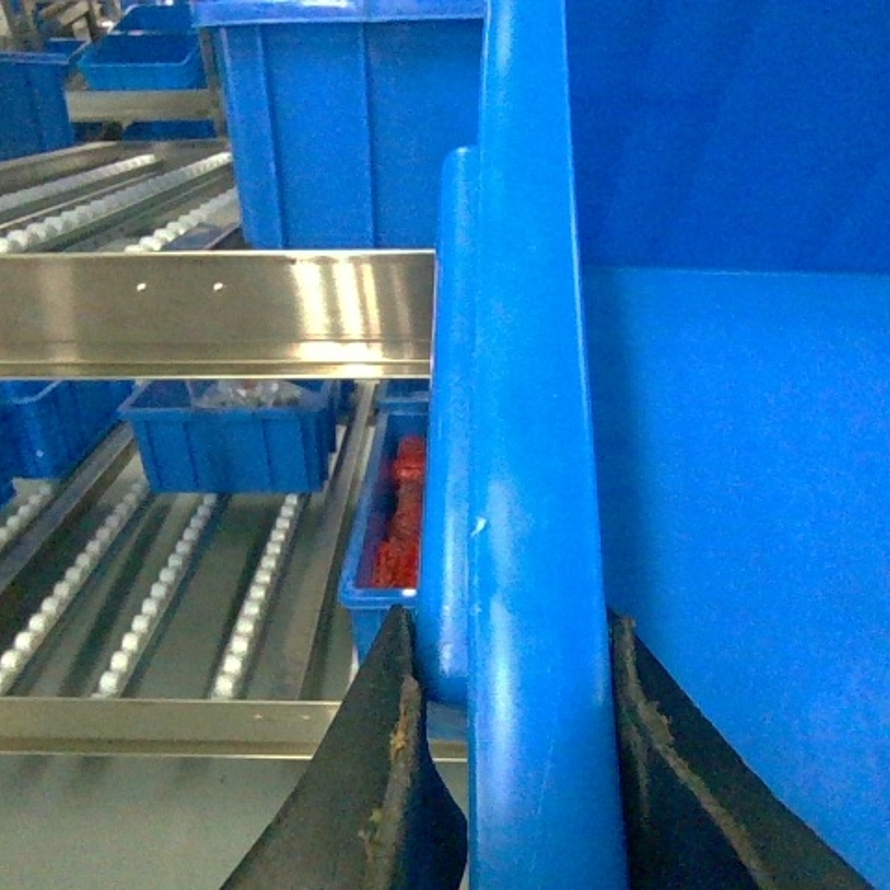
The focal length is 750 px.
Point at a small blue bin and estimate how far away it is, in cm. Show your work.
Pixel: (197, 449)
Opposite edges: (135, 435), (332, 438)
Span in pixels = sqrt((332 - 135)^2 + (438 - 435)^2) = 197 px
True span: about 32.1 cm
Distance from the camera = focal length * true span / span in pixels = 750 * 32.1 / 197 = 122.2 cm
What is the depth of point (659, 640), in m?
0.260
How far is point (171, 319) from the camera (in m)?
0.558
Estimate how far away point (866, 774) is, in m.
0.223
